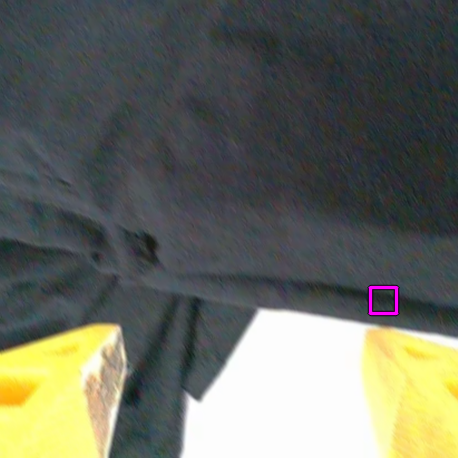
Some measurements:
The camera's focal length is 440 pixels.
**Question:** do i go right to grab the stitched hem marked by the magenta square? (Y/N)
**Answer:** Y

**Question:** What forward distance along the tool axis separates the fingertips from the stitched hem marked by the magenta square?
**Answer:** 0.044 m

